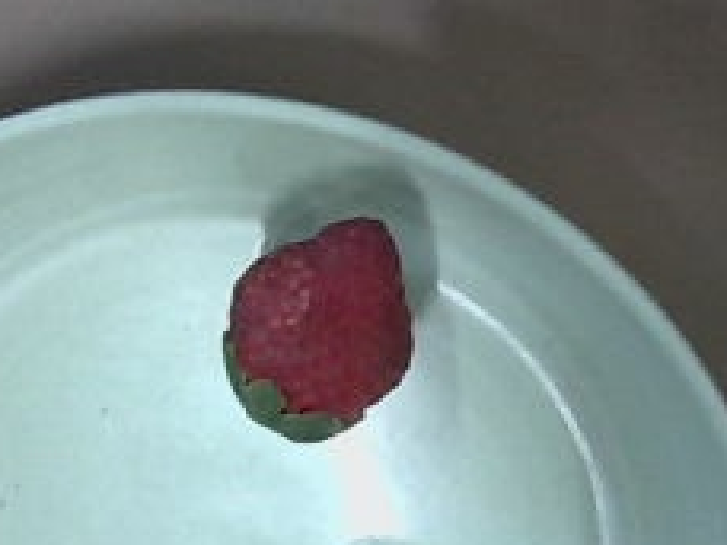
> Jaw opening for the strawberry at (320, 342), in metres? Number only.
0.031
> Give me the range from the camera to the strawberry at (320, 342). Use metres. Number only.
0.238
